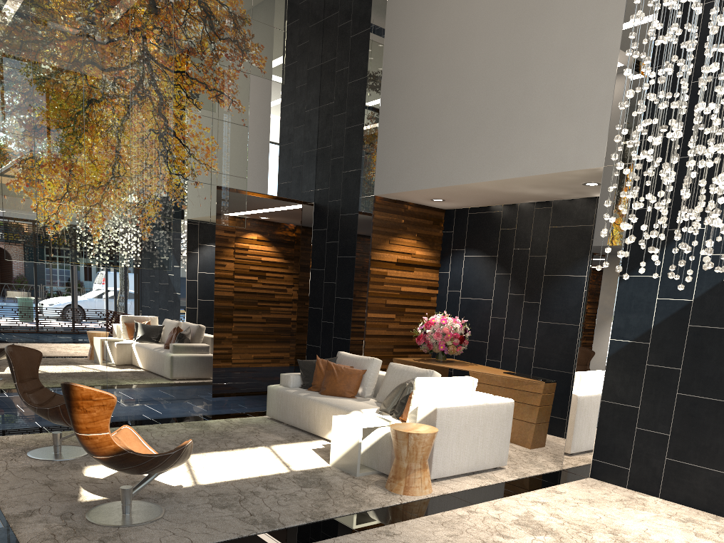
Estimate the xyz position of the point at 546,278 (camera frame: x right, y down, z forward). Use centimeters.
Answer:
(225, 10, 766)

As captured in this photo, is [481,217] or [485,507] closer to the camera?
[485,507]

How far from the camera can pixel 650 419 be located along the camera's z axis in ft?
16.9

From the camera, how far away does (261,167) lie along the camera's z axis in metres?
8.87

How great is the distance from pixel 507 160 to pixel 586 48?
1151mm

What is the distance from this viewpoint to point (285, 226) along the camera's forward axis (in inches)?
493

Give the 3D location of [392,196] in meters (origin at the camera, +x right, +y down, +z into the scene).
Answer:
(0.39, -0.92, 8.30)

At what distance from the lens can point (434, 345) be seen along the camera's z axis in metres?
7.95

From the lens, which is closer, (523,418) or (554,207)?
(523,418)

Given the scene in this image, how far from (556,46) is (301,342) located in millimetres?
5152

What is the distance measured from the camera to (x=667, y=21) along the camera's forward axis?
5.57 metres

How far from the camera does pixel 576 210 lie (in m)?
7.46

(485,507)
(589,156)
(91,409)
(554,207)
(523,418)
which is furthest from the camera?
(554,207)

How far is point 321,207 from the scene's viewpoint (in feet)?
30.4

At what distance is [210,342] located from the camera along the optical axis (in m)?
8.36

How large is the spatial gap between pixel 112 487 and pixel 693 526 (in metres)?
4.36

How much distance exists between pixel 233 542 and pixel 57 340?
468cm

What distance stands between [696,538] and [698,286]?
2.00 meters

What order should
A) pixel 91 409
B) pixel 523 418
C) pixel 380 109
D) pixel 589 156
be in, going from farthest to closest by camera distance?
pixel 380 109, pixel 523 418, pixel 589 156, pixel 91 409

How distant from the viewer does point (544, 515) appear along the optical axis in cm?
433

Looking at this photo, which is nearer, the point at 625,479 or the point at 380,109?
the point at 625,479

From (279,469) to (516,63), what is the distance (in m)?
4.62

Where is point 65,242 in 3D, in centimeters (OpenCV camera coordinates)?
(-298, -27, 643)
